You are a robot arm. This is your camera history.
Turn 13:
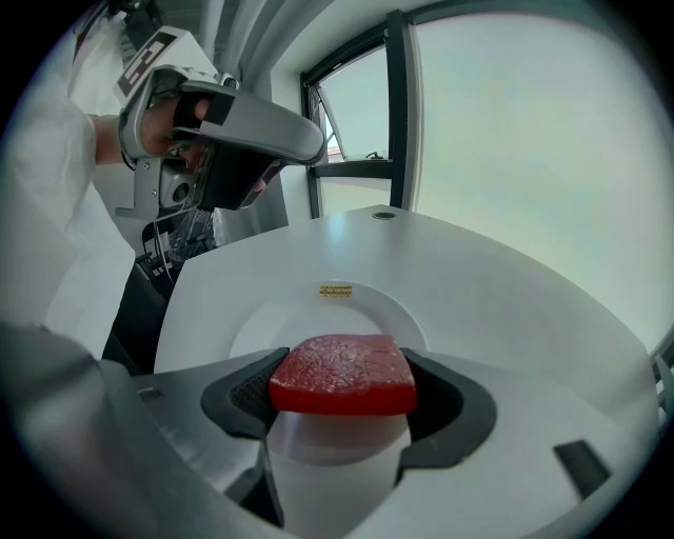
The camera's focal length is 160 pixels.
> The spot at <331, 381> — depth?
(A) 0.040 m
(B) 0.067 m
B
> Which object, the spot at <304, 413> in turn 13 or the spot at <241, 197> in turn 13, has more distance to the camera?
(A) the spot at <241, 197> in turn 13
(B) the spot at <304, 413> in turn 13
A
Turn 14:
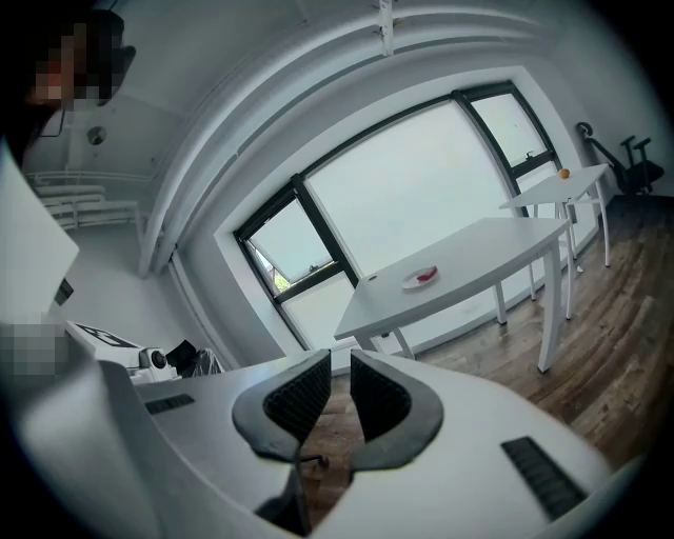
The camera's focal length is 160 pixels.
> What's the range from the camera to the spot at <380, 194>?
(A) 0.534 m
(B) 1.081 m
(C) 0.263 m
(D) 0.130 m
B
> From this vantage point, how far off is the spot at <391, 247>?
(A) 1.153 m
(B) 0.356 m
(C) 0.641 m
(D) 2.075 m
A
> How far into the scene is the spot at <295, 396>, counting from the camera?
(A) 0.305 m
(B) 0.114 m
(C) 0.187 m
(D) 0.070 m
D
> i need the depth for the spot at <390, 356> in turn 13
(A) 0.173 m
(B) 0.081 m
B
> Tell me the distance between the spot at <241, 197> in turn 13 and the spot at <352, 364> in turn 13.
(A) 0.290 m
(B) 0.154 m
B
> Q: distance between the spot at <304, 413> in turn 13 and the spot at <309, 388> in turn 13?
0.015 m
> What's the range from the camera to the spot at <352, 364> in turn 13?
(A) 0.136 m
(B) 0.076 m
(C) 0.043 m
B
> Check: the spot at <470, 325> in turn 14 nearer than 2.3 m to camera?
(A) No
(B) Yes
B
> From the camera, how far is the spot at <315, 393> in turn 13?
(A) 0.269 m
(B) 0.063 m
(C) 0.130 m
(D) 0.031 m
B
